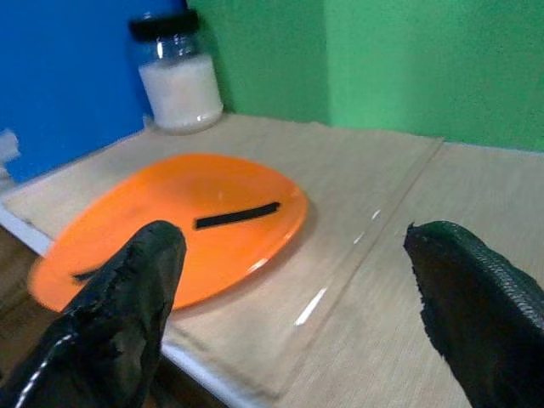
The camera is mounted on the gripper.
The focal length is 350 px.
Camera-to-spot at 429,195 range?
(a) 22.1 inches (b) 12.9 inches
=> b
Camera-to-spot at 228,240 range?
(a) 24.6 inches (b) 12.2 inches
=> b
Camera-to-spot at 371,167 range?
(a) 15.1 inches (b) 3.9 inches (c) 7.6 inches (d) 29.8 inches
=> a
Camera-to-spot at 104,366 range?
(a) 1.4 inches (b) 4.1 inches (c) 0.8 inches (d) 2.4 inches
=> d
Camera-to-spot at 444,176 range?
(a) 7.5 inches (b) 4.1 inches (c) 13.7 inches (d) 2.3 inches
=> c
